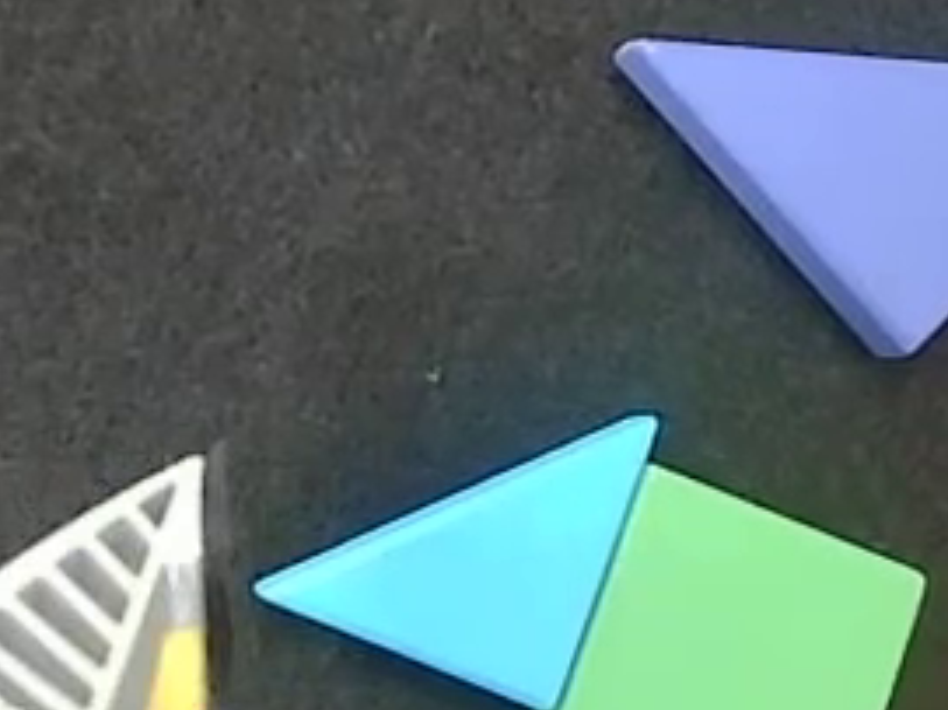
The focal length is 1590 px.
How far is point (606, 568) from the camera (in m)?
0.168
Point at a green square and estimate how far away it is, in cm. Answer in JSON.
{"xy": [729, 662], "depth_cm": 16.9}
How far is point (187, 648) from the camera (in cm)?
11.8
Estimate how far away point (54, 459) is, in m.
0.169
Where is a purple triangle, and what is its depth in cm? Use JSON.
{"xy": [904, 169], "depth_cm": 17.9}
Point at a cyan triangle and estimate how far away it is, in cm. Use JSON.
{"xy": [484, 561], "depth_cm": 16.6}
